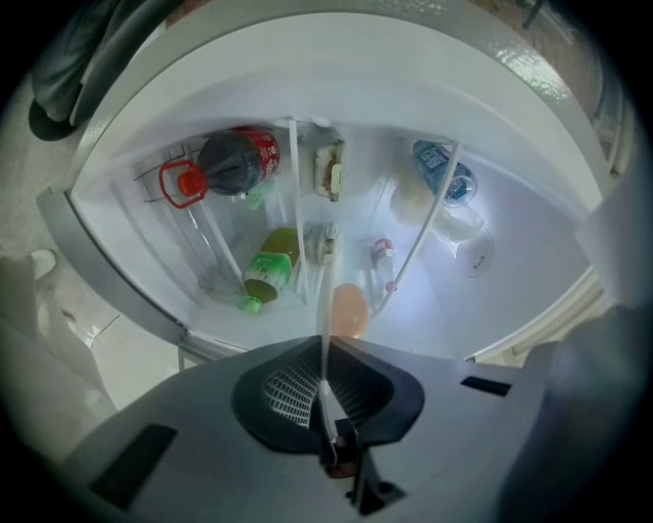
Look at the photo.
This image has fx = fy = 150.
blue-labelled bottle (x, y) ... [445, 175]
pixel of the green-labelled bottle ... [269, 268]
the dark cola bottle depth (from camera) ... 179 millimetres
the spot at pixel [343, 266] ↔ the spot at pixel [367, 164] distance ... 323 millimetres
